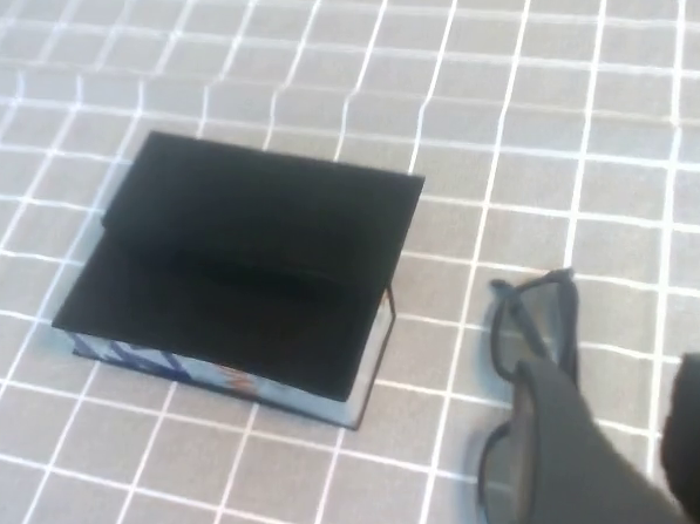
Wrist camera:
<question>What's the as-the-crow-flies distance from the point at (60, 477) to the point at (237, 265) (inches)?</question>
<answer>5.5</answer>
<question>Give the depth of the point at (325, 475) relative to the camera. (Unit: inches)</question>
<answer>13.4</answer>
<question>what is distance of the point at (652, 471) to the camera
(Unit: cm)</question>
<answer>32.0</answer>
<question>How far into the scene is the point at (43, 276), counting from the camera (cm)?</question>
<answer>42.1</answer>
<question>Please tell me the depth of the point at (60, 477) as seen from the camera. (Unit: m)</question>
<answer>0.357</answer>
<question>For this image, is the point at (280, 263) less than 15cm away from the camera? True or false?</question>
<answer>False.</answer>
